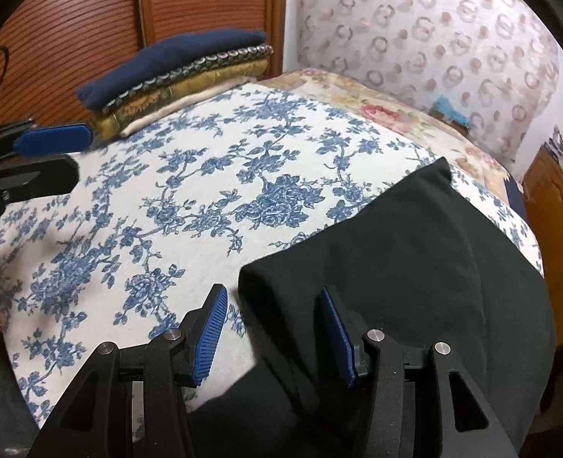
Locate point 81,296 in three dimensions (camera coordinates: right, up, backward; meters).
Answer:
(-0.145, -0.050, -0.120)

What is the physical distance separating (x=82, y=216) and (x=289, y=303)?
0.204m

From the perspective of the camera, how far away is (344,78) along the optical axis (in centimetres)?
116.4

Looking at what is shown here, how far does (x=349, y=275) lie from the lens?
0.127 m

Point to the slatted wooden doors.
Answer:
[69, 33]

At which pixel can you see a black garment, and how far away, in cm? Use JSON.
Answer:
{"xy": [401, 250], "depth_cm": 13.3}

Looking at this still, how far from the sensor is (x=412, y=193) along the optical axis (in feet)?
0.519

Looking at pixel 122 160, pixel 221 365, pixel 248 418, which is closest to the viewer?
pixel 248 418

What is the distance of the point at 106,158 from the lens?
21.6cm

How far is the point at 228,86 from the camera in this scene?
322mm

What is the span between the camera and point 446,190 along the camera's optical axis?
16.2 cm

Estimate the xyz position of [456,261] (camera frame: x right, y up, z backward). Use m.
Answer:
(0.119, -0.022, -0.126)

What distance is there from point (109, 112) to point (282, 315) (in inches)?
11.68

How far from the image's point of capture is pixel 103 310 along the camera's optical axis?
118mm

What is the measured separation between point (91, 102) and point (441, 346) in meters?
0.360

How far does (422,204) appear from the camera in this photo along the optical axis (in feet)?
0.499

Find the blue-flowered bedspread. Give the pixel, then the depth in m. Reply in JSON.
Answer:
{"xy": [187, 205], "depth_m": 0.176}

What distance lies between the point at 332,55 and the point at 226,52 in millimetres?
1871

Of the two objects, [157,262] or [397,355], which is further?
[157,262]

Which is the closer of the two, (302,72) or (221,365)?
(221,365)
